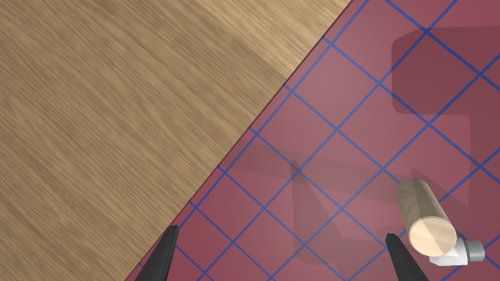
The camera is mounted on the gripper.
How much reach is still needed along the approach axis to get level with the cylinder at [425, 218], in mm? around 67 mm
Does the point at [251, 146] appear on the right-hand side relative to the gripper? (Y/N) N
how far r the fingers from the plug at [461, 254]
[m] around 0.224 m
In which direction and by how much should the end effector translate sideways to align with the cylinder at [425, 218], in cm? right 9.8 cm
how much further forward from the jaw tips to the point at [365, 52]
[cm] around 19.9 cm
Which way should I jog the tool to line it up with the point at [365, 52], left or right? right
